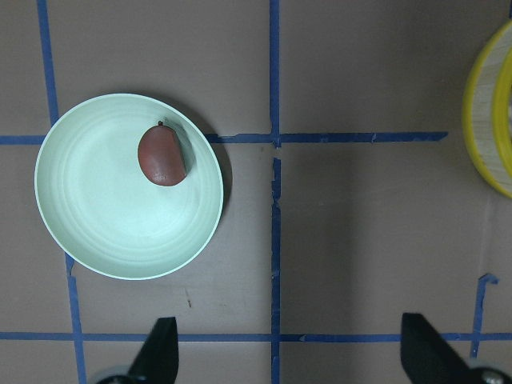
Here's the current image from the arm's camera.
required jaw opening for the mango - 0.042m
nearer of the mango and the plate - The mango
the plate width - 0.198m
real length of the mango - 0.060m
